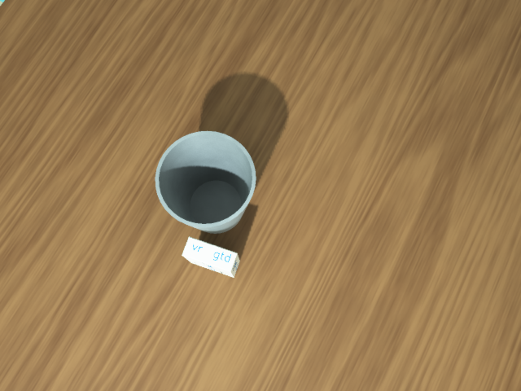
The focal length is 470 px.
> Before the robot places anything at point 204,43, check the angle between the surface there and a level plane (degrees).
0
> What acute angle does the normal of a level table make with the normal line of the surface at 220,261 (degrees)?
1
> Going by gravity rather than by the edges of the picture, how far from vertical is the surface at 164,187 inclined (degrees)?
7
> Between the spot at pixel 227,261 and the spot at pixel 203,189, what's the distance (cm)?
10
